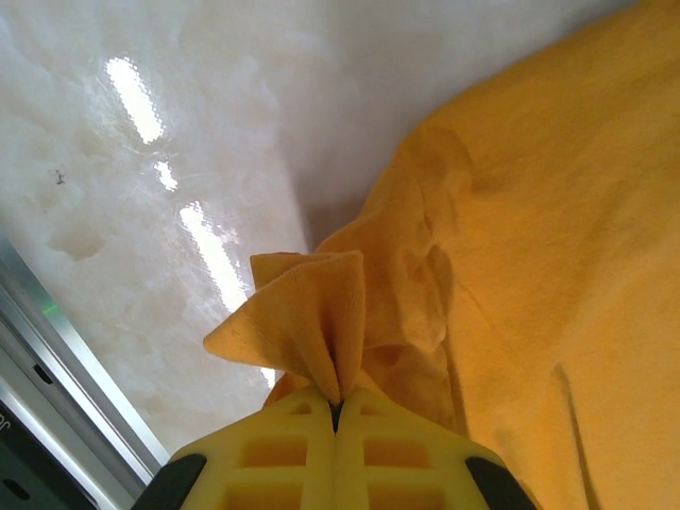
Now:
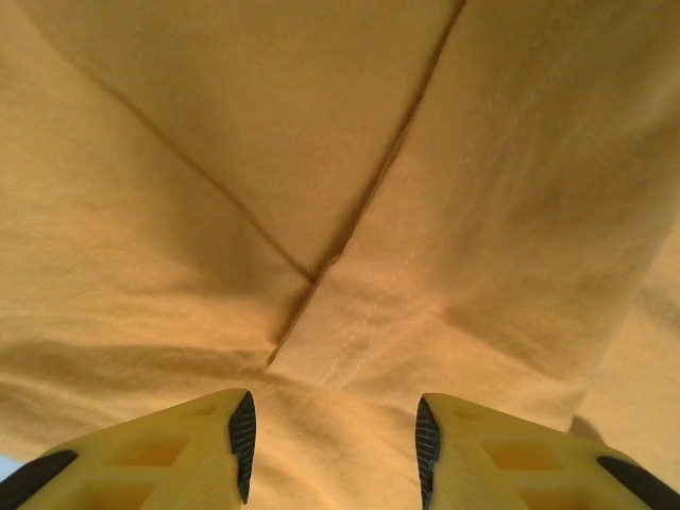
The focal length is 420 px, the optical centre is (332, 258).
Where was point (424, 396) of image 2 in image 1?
on the gripper
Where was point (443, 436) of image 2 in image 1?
on the gripper
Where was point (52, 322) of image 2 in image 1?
out of view
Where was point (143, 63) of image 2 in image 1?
out of view
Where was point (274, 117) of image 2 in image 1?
out of view
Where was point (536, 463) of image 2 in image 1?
on the gripper
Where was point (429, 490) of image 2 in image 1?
on the gripper
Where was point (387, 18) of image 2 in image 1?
out of view
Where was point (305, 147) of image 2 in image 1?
out of view
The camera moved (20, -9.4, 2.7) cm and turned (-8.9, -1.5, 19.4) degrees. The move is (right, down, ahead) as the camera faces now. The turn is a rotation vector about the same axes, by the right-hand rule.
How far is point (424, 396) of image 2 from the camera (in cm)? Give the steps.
Match in image 1: it moves with the camera, so can't triangulate
Depth ≈ 8.8 cm
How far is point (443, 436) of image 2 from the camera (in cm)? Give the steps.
Match in image 1: it moves with the camera, so can't triangulate
Depth ≈ 7.4 cm
